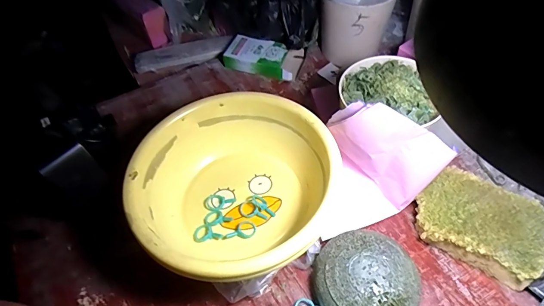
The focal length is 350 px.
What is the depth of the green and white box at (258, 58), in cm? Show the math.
Edge pixels: (226, 48), (301, 66)
Real size ~ 12.8 cm
Apparent size = sqrt((301 - 226)**2 + (66 - 48)**2) = 77 px
Depth = focal length * real size / apparent size = 350 * 12.8 / 77 = 58.2 cm
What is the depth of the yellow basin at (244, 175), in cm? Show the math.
Edge pixels: (122, 187), (338, 186)
Real size ~ 25.0 cm
Apparent size = sqrt((338 - 122)**2 + (187 - 186)**2) = 216 px
Depth = focal length * real size / apparent size = 350 * 25.0 / 216 = 40.5 cm
